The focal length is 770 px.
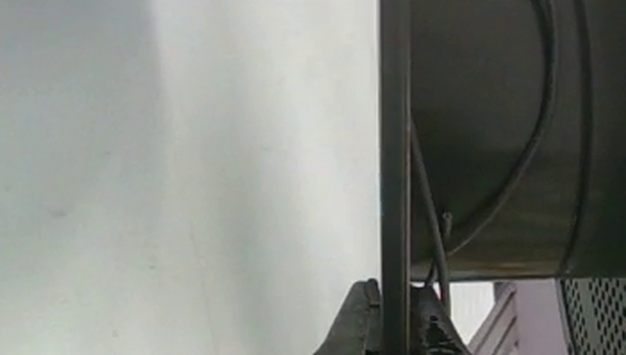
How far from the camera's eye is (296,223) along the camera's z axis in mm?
407

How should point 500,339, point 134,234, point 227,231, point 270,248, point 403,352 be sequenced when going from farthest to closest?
point 500,339
point 270,248
point 227,231
point 134,234
point 403,352

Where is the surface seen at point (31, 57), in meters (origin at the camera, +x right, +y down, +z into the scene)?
(-0.090, -0.038, 0.261)

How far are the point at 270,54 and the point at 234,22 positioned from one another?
32 millimetres

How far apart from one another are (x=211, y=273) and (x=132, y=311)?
49 mm

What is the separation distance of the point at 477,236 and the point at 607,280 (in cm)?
4.9

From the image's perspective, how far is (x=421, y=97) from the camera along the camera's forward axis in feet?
0.528

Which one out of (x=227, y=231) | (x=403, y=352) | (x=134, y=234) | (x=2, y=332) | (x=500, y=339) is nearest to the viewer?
(x=403, y=352)

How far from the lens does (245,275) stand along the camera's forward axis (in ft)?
1.196

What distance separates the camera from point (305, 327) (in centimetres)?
41.3

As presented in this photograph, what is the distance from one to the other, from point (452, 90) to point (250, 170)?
0.218 meters

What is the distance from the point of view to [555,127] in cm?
16.0

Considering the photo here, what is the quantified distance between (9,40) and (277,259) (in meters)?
0.177

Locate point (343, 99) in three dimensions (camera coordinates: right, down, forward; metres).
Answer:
(0.019, -0.046, 0.457)

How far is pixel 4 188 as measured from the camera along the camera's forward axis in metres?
0.251

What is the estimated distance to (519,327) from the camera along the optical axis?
0.803m

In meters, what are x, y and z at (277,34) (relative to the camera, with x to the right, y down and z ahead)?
(-0.017, -0.072, 0.394)

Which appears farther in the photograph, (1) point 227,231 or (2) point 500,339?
(2) point 500,339

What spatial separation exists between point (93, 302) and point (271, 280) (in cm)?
11.8

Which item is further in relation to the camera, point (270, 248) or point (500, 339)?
point (500, 339)

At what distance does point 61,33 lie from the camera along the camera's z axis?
27.2 cm

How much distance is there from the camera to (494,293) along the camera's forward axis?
743mm
